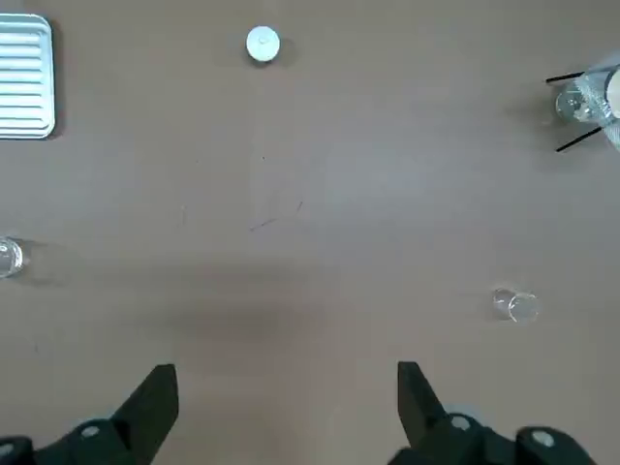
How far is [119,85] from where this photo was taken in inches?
24.52

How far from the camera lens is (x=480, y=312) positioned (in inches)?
25.43

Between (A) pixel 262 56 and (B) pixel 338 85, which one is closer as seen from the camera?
(A) pixel 262 56

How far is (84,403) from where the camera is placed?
2.152ft

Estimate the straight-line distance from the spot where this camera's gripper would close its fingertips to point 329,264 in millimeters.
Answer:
487

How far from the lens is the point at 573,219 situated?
2.086ft

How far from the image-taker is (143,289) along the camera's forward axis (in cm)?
64.4

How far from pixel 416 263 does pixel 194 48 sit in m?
0.518

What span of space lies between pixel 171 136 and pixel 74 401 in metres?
0.496

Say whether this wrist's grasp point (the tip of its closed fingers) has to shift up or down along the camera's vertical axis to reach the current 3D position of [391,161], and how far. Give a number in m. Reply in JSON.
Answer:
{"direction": "up", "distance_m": 0.177}

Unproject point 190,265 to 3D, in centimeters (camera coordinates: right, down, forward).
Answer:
(-20.7, 5.4, 64.1)

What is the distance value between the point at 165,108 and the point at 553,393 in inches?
32.78

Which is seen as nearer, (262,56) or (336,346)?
(262,56)

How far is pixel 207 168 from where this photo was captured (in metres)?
0.631

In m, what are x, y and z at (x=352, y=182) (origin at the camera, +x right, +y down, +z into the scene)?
(0.069, -0.087, 0.632)

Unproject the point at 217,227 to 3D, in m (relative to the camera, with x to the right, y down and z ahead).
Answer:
(-0.159, -0.012, 0.637)

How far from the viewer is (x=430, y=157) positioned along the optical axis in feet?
2.066

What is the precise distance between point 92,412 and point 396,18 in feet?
2.804

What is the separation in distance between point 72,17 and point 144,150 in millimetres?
246

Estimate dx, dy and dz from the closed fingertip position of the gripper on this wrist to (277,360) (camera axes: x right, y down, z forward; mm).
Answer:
(-50, 166, 495)

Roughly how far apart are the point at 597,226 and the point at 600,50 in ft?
0.955

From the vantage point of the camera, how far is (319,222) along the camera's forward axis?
0.636m

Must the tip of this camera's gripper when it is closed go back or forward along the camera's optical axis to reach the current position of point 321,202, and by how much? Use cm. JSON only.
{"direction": "forward", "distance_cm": 47.9}

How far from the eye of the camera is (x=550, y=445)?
86mm
